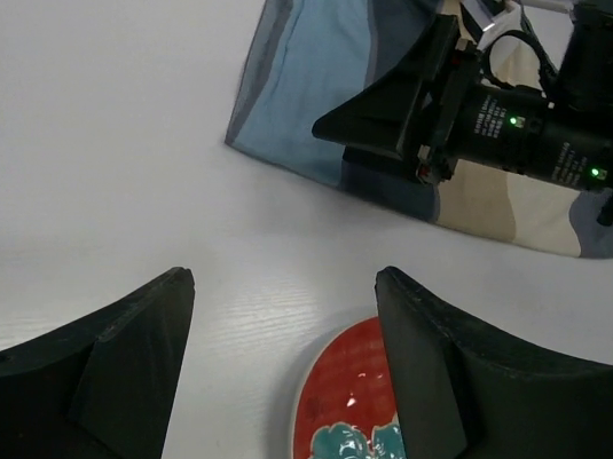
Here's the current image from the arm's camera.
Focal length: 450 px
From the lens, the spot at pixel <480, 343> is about 8.3 centimeters away.
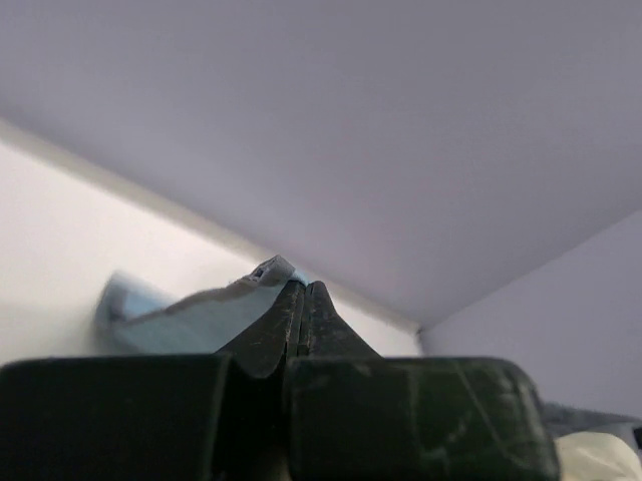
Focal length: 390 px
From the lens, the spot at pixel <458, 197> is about 66.8 centimeters away.
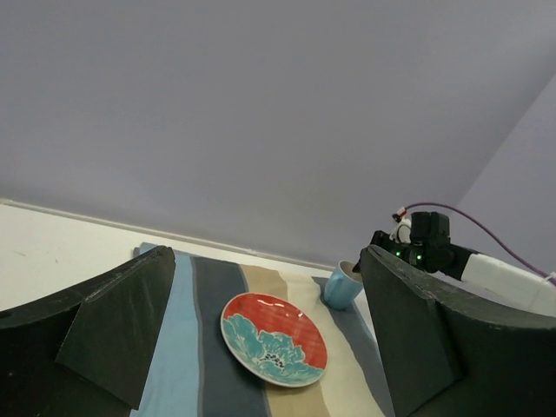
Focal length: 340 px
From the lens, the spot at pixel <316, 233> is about 94.5 centimeters away.
